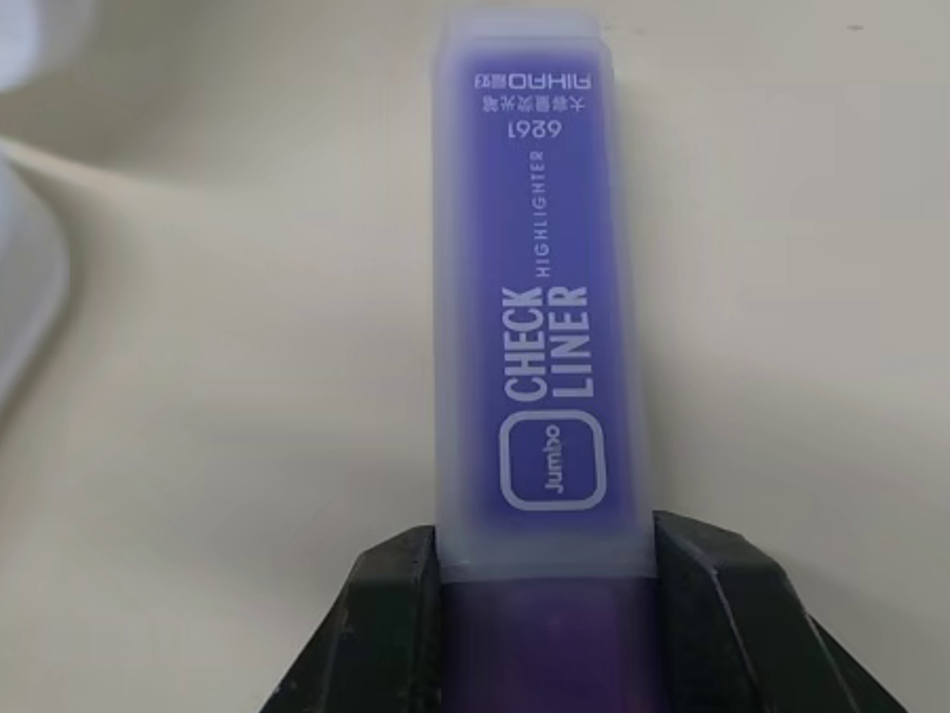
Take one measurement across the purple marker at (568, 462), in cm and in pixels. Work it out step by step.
Actual size ≈ 2.2 cm
Opposite edges: (441, 468), (644, 460)
Apparent size = √((644 − 441)² + (468 − 460)²) = 203 px
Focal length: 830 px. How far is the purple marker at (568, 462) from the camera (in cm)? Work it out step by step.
Depth = focal length × actual size / apparent size = 830 × 2.2 / 203 = 9.0 cm
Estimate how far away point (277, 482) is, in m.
0.11
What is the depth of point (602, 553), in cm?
8.8
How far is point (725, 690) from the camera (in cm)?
7.0
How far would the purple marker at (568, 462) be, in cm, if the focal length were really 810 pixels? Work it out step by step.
Depth = focal length × actual size / apparent size = 810 × 2.2 / 203 = 8.8 cm
